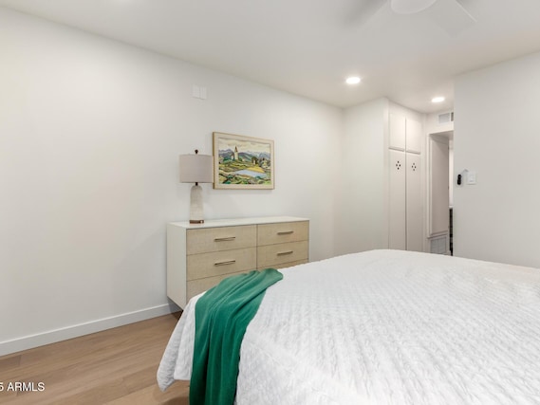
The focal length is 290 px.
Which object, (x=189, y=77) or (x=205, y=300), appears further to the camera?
(x=189, y=77)

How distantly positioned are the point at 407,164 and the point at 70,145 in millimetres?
3849

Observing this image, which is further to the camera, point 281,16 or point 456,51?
point 456,51

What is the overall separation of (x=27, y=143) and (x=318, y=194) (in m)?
2.98

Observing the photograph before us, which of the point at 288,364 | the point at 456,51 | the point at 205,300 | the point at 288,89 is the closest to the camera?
the point at 288,364

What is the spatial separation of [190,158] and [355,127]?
2.51 m

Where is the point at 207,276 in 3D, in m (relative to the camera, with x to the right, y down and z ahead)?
(-0.51, 0.61, 2.44)

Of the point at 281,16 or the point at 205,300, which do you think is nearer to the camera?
the point at 205,300

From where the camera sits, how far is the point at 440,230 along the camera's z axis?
14.7 feet

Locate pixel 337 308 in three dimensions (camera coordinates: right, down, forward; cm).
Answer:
(26, 40, 110)

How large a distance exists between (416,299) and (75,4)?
2.69 metres

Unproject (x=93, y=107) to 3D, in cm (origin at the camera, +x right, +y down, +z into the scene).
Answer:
(-139, -75, 238)

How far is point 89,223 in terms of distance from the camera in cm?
237

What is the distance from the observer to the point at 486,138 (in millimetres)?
2786

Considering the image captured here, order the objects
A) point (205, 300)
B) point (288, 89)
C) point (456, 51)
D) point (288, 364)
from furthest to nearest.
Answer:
point (288, 89) > point (456, 51) > point (205, 300) > point (288, 364)

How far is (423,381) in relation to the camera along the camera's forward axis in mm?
654

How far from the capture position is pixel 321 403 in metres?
0.66

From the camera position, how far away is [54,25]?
2233mm

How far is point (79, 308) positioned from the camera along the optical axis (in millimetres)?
2338

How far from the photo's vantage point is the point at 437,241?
4.46 meters

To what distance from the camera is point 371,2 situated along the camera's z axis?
1.93m

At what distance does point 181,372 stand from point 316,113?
3.41 m

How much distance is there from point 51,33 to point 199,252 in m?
1.95
